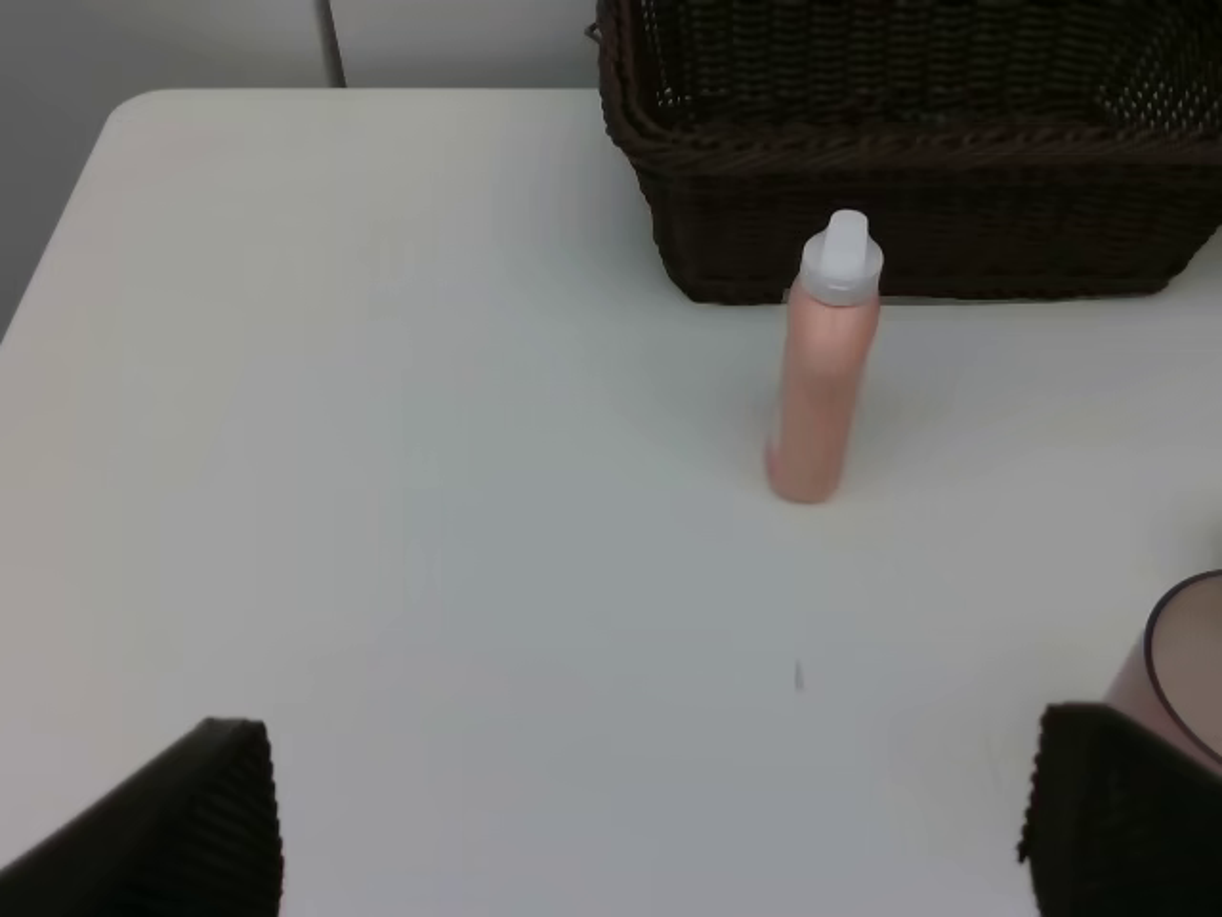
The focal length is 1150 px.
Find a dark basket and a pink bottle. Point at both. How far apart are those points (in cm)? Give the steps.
Dark basket: at (898, 155), depth ≈ 45.9 cm
Pink bottle: at (825, 365), depth ≈ 40.8 cm
Difference in the image plane ≈ 9.5 cm
Depth difference = 45.9 - 40.8 = 5.1 cm
Total distance = √(difference in the image plane² + depth difference²) = √(9.5² + 5.1²) = 10.8 cm
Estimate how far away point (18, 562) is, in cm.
44.6
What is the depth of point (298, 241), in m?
0.572
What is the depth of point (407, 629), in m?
0.427
